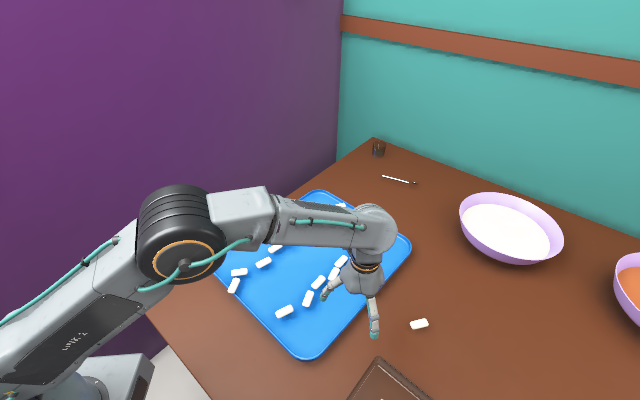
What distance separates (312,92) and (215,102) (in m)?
0.584

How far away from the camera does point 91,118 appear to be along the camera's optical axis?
87.2cm

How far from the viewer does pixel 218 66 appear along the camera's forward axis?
1105 millimetres

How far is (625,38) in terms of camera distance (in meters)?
0.927

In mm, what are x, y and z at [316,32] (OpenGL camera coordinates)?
(-17, 793, -1409)

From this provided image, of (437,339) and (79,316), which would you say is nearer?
(79,316)

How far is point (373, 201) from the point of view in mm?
1302

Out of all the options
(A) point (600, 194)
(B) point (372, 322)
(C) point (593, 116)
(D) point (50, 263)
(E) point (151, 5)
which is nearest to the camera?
(B) point (372, 322)

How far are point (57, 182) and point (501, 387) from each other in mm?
1352

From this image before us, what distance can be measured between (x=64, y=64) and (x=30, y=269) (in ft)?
2.063

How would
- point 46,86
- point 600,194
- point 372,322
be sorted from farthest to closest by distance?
point 600,194 > point 46,86 > point 372,322

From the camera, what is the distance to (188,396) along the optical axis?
138.4cm

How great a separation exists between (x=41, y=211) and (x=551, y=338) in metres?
1.532

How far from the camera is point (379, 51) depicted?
1.468 metres

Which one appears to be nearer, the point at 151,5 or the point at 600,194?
the point at 151,5

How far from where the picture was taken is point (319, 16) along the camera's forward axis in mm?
1380

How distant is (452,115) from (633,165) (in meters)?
0.659

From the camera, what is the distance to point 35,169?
0.823 m

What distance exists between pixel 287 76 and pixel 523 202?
3.736 feet

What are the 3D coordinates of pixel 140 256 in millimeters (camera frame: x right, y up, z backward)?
(-199, -63, -330)

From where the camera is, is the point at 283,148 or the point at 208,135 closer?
the point at 208,135

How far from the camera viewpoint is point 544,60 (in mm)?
1060

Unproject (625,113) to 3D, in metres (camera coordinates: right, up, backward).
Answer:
(1.039, 0.294, -1.012)
